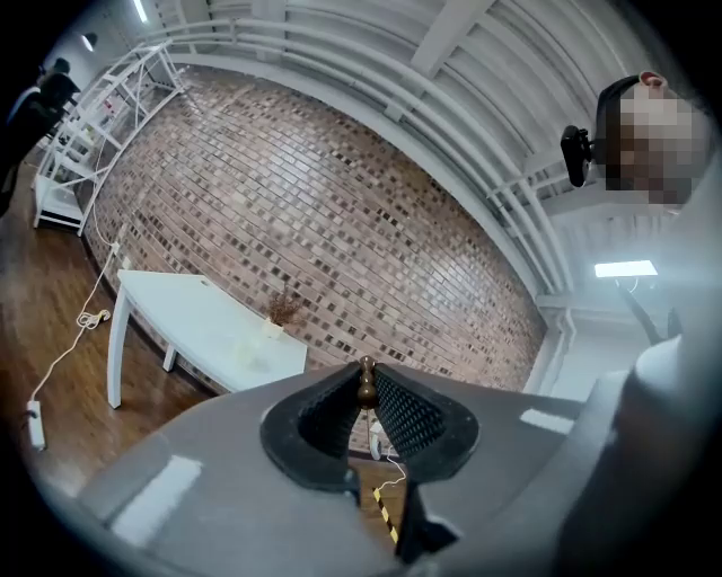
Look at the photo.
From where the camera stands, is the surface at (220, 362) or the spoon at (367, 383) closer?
The spoon at (367, 383), by the look of it.
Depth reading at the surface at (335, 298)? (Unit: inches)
Its depth is about 41.5 inches.
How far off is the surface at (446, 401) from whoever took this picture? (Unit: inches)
Its depth is about 2.2 inches.
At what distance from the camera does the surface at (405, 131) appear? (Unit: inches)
Estimated at 46.5 inches.
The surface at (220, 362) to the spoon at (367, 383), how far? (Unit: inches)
roughly 22.6 inches
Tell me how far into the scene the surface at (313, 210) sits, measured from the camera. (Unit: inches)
39.6 inches from the camera.
